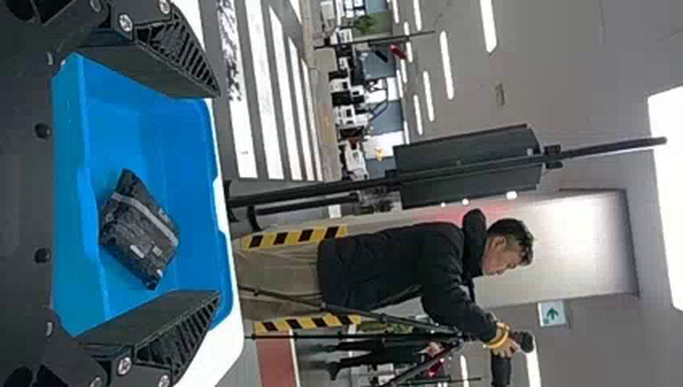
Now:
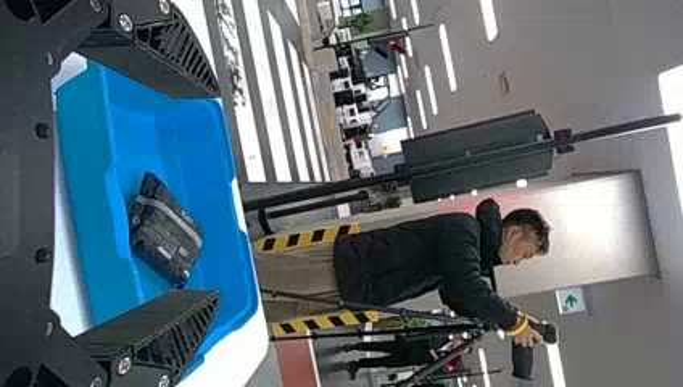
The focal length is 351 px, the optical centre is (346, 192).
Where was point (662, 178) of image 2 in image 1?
[647, 198]
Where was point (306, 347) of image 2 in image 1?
[288, 346]
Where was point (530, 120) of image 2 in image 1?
[522, 134]
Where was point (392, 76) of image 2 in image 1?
[391, 80]
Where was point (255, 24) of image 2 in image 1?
[256, 21]
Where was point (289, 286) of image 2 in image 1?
[272, 285]
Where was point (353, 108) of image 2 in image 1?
[350, 109]
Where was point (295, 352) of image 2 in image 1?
[276, 351]
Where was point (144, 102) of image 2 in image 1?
[127, 97]
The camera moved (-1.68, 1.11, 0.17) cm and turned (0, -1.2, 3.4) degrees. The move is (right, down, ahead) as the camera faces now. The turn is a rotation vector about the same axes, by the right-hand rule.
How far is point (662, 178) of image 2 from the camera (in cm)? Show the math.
Match in image 1: (647, 198)
Lens distortion: small
With the camera's turn undone = (647, 198) rotated by (0, 1.2, -3.4) degrees = (660, 180)
Parallax in x = 660 - 662 = -2 px, too small to triangulate
Depth by eye ≈ 211.3 cm
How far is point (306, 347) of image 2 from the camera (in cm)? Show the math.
Match in image 1: (288, 346)
Lens distortion: small
With the camera's turn undone = (288, 346) rotated by (0, 1.2, -3.4) degrees = (305, 348)
Parallax in x = 305 - 306 = -1 px, too small to triangulate
Depth by eye ≈ 327.8 cm
